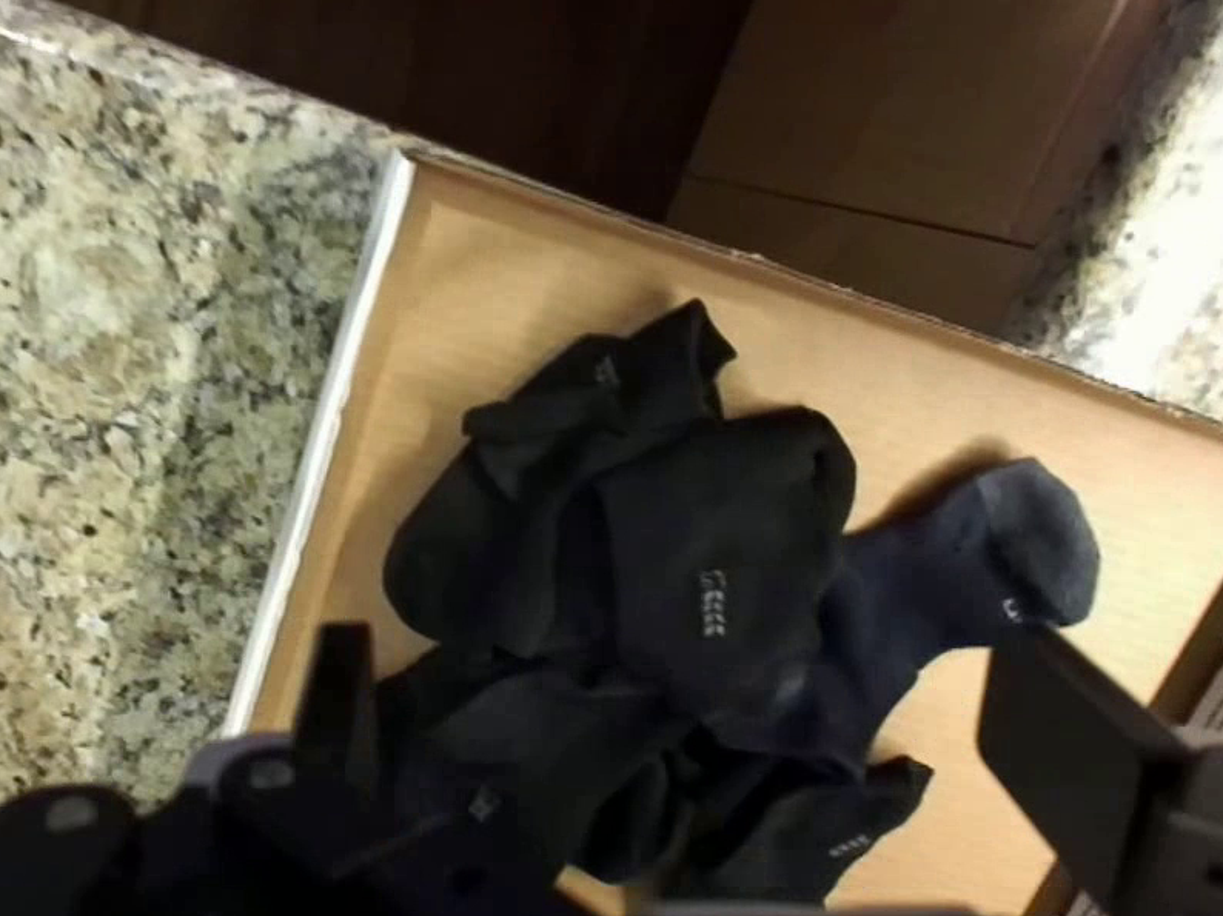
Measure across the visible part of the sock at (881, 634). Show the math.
Physical size ~ 16.5 cm
Opposite edges: (724, 741), (1077, 501)
Size in pixels = sqrt((1077 - 724)**2 + (741 - 501)**2) = 427 px
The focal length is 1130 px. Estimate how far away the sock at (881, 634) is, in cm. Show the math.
Distance = focal length * physical size / size in pixels = 1130 * 16.5 / 427 = 43.7 cm
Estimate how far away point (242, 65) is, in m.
1.143
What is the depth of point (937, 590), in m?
0.459
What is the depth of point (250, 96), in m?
0.388
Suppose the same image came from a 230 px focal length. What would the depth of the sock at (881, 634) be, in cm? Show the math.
Distance = focal length * physical size / size in pixels = 230 * 16.5 / 427 = 8.9 cm
